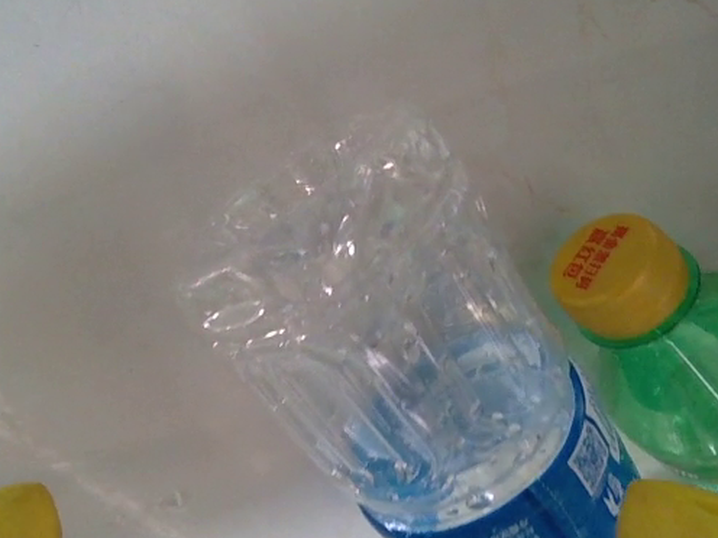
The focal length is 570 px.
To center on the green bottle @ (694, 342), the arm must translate right.
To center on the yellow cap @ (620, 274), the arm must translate right.
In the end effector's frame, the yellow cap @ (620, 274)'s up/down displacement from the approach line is nineteen millimetres up.
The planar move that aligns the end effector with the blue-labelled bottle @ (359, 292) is seven millimetres to the right and seven millimetres up.
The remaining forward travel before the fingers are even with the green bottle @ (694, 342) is fifty-seven millimetres.
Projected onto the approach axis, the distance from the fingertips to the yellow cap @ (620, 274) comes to fifty-six millimetres.
